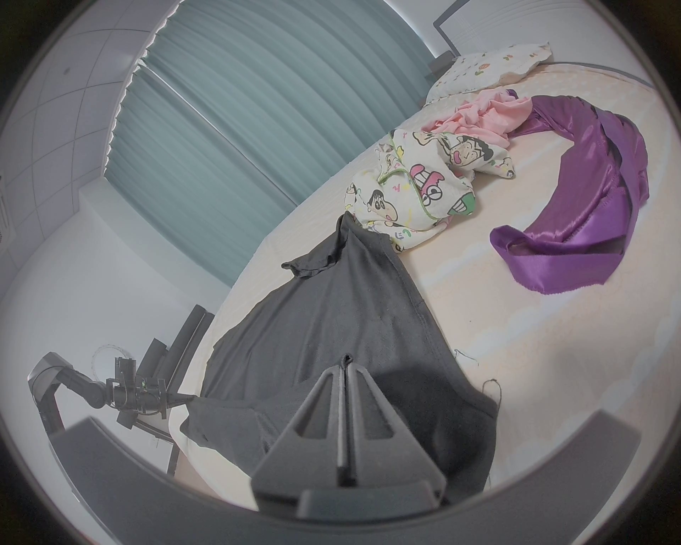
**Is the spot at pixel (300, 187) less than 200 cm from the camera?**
Yes

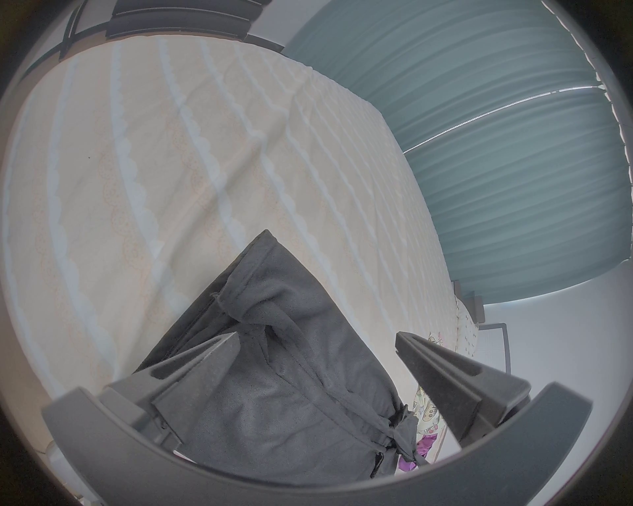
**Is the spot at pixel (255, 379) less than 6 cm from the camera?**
No

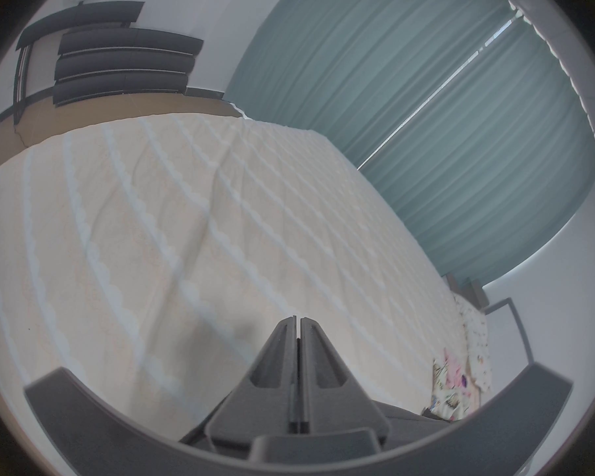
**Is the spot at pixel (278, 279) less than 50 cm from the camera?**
Yes

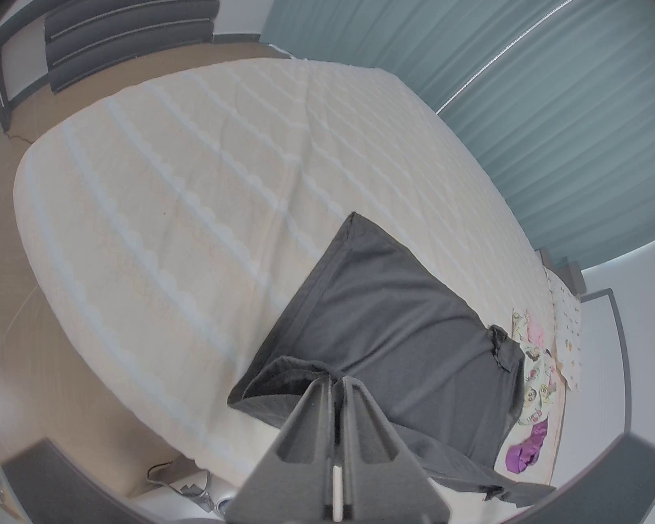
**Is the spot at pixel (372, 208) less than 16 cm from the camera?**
No

